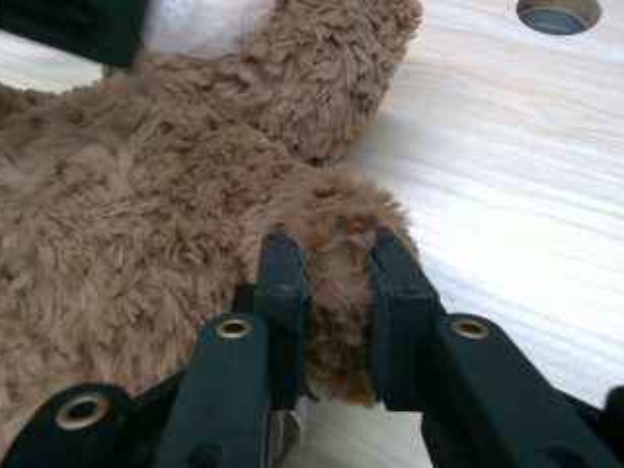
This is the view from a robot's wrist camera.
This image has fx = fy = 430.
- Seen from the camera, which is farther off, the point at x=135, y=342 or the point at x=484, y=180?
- The point at x=484, y=180
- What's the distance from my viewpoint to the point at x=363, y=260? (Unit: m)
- 0.099 metres
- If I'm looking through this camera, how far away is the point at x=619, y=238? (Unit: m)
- 0.207 metres
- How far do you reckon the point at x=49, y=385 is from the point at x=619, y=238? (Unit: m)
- 0.237 metres
